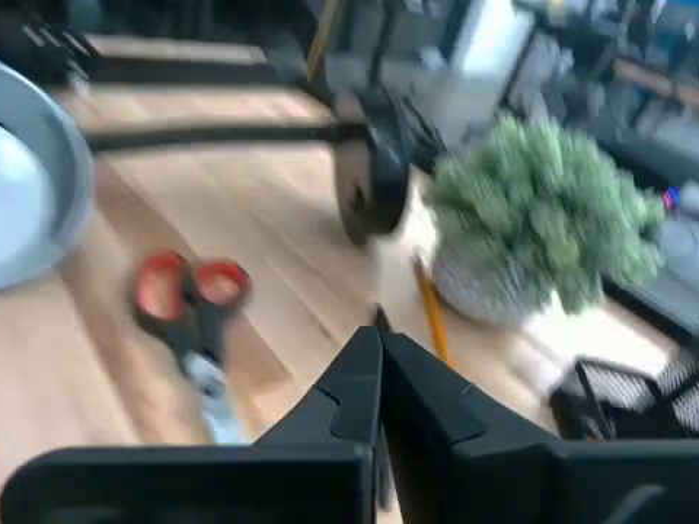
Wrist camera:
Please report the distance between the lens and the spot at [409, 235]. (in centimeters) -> approx. 44.2 centimeters
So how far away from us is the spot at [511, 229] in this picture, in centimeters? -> approx. 29.1 centimeters
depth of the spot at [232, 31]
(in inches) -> approx. 109.5 inches
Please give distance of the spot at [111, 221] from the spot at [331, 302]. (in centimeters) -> approx. 17.0 centimeters
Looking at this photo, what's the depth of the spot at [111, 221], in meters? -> approx. 0.338 meters
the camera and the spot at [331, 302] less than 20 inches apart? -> yep
